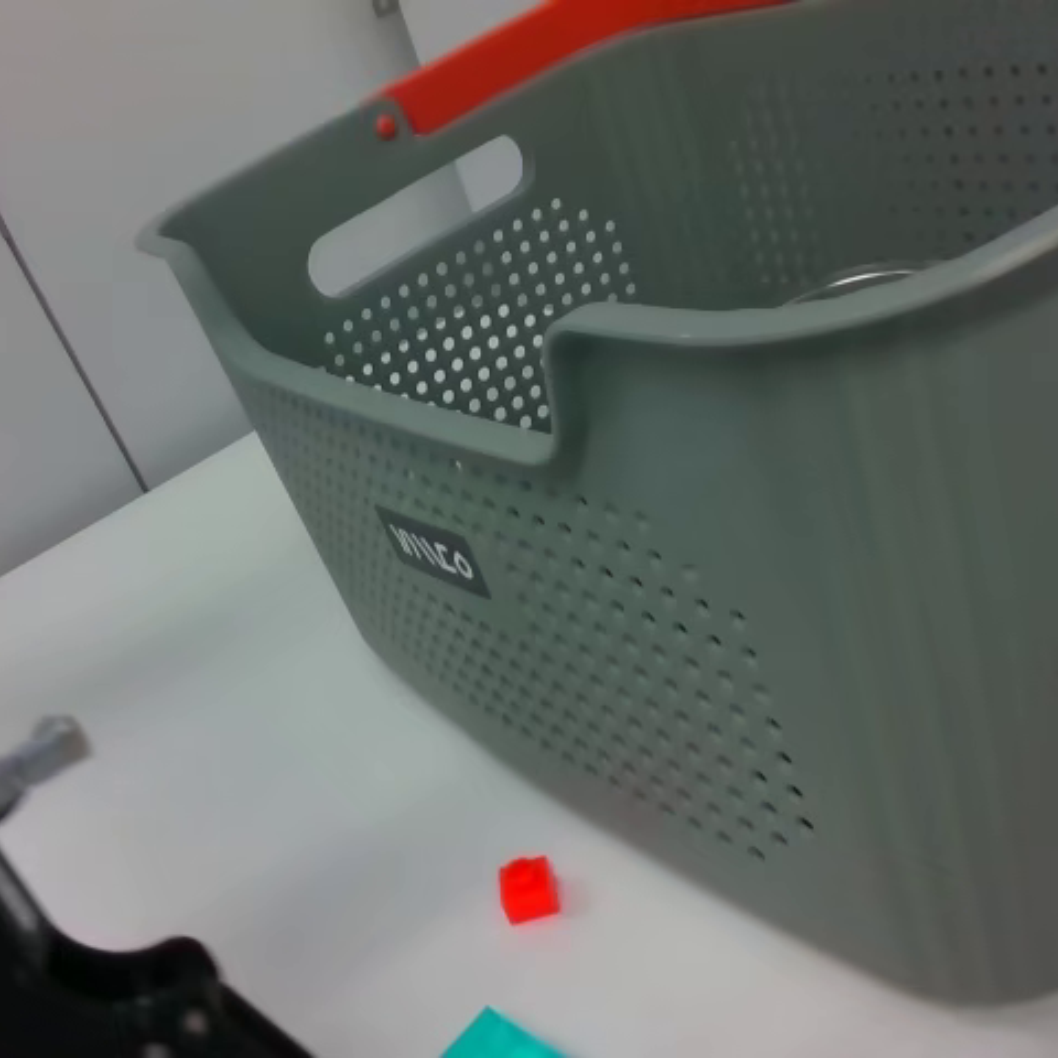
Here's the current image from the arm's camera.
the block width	0.018 metres
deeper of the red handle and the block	the red handle
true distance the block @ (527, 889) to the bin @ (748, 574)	0.165 metres
